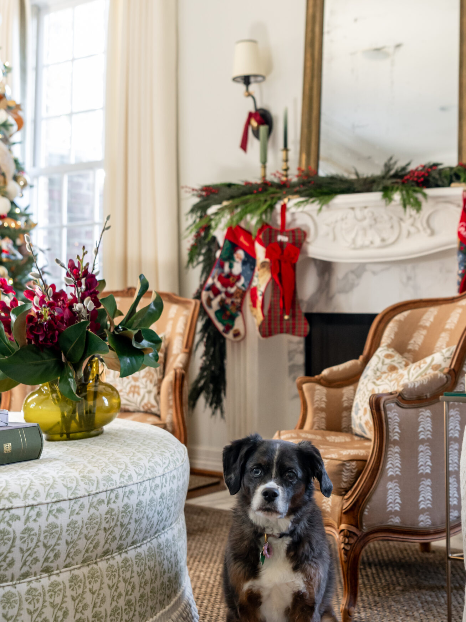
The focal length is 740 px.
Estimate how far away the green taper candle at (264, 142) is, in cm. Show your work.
Edge pixels: (263, 124), (263, 164)
True size ~ 22.7 cm
Apparent size = 164 - 124 = 40 px
Distance = focal length * true size / apparent size = 740 * 22.7 / 40 = 419.9 cm
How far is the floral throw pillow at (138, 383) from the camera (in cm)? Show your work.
Edge pixels: (164, 336), (122, 410)
True size ~ 42.5 cm
Apparent size = sqrt((164 - 122)**2 + (410 - 336)**2) = 85 px
Distance = focal length * true size / apparent size = 740 * 42.5 / 85 = 370.0 cm
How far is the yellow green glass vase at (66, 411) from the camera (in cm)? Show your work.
Edge pixels: (40, 427), (115, 388)
True size ~ 21.1 cm
Apparent size = sqrt((115 - 40)**2 + (427 - 388)**2) = 85 px
Distance = focal length * true size / apparent size = 740 * 21.1 / 85 = 183.7 cm
